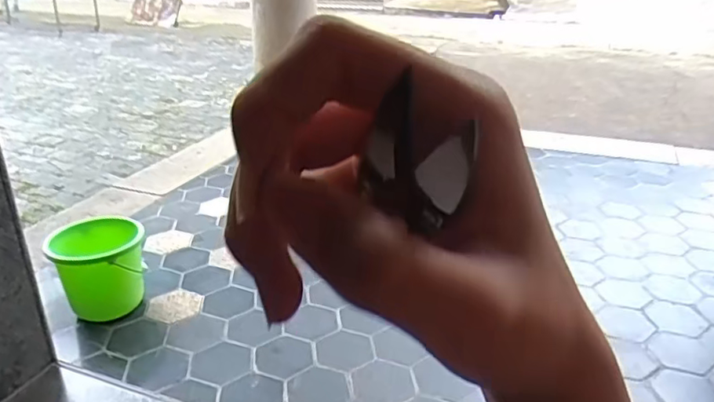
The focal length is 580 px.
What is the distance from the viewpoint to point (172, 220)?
2050 mm

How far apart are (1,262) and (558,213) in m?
1.751

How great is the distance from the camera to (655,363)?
1.368 m

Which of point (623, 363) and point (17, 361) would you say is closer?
point (17, 361)

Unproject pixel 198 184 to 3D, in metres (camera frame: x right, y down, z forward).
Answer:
(-0.637, -0.068, 2.313)

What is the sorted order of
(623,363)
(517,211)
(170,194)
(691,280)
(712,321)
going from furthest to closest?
(170,194) > (691,280) > (712,321) > (623,363) > (517,211)

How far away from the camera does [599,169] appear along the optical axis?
2.499m

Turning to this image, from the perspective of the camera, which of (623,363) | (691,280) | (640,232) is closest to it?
(623,363)

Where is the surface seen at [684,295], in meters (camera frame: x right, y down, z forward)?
(0.925, 0.267, 1.629)

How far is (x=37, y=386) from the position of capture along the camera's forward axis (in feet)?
3.684

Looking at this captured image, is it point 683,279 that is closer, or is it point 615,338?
point 615,338

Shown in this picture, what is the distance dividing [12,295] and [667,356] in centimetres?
143.7

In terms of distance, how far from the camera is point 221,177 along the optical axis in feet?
7.833

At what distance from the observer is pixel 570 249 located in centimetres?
183.7

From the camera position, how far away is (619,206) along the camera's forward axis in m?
2.173

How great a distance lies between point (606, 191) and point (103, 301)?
1878 millimetres

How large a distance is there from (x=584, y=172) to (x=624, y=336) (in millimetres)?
1161

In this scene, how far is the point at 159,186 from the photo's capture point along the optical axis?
91.23 inches

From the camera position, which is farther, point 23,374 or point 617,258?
point 617,258

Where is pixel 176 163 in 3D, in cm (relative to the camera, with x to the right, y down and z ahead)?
(-80.7, -16.6, 257.6)

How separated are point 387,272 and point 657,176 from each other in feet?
8.831

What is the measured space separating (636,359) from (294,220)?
4.855 feet

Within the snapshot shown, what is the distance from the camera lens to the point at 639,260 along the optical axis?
179.1cm
